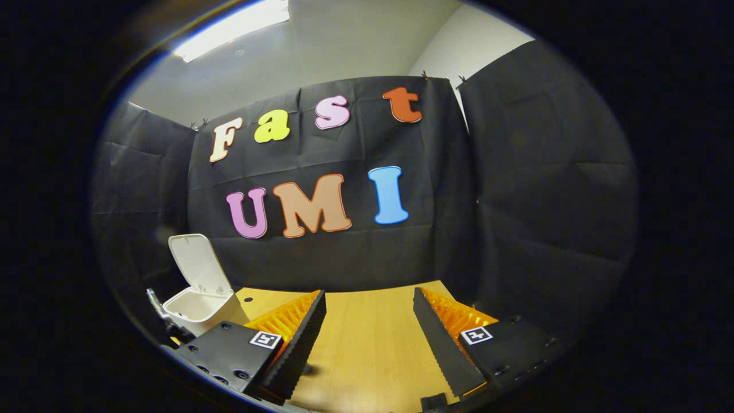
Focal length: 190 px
Question: 200 centimeters — is pixel <401, 241> closer than that to the camera?
Answer: Yes.

Question: What distance is pixel <458, 144> from the camera at?
Answer: 73.3 centimeters.

Question: Is pixel <418, 201> less than 40 centimeters out from the lens?
Answer: No.

Question: what is distance between pixel <401, 241> and pixel <418, 201>
Answer: 21.1 centimeters.

